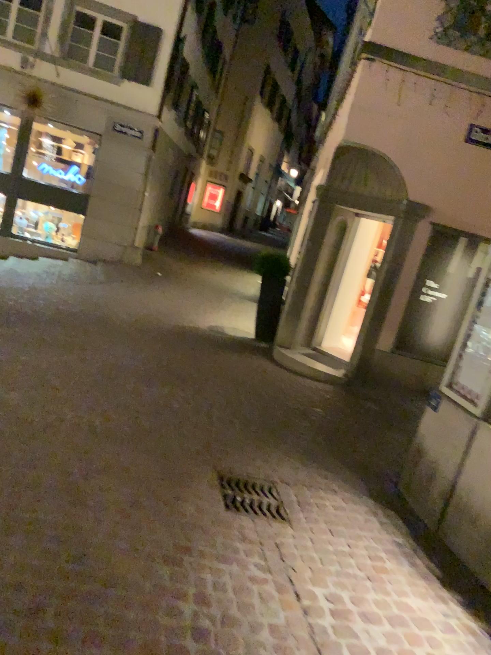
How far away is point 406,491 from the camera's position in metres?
3.71

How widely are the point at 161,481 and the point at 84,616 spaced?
1222 millimetres

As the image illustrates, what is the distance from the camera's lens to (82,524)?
2396 millimetres

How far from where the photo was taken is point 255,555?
2557 millimetres

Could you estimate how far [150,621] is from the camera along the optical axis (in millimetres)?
1905

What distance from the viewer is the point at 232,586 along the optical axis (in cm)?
226

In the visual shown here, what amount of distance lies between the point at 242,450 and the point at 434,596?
5.40 ft

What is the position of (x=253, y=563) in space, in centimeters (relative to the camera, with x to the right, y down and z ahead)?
(4, 111, 248)

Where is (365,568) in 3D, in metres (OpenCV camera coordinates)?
(0.60, 1.23, 2.70)

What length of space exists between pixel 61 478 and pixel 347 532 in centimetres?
158

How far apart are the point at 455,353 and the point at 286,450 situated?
4.61ft

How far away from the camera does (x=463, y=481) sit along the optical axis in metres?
3.19

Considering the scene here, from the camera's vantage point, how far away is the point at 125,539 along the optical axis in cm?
237

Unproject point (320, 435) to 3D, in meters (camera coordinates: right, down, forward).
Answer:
(0.63, 0.96, 4.55)

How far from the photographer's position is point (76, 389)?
167 inches

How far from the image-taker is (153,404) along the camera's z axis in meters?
4.34
